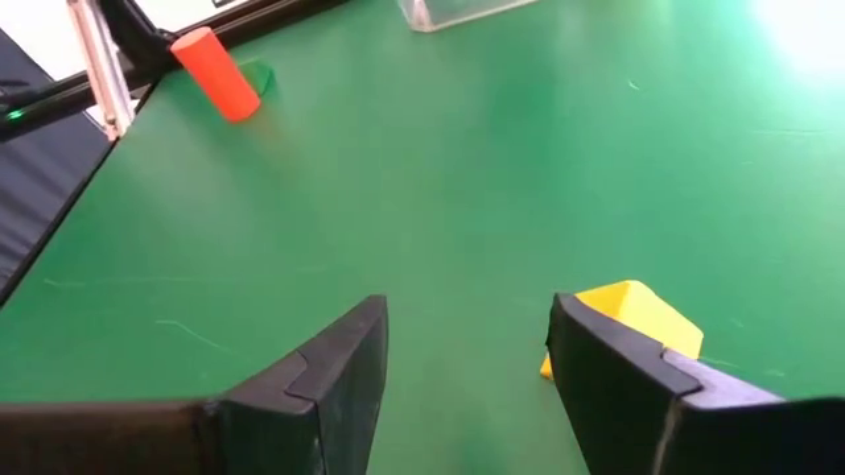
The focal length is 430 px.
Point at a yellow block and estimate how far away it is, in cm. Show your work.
Position in the image: (626, 301)
Edges: (599, 287), (701, 339)
Size in pixels = sqrt((701 - 599)^2 + (339 - 287)^2) = 114 px
Actual size ≈ 3.3 cm
Distance from the camera = focal length * actual size / size in pixels = 430 * 3.3 / 114 = 12.4 cm
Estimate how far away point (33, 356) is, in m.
0.22
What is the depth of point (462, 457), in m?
0.13
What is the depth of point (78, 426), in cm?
3.6
